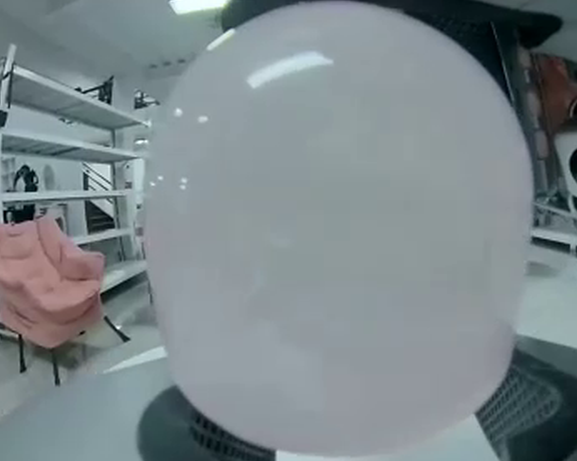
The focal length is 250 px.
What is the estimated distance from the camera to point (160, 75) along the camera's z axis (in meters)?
3.474

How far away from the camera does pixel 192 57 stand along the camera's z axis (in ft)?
10.815

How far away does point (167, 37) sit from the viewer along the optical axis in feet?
8.896

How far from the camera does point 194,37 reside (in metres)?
2.784

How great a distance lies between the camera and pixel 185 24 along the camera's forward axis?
2497 millimetres

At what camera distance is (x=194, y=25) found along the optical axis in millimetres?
2542
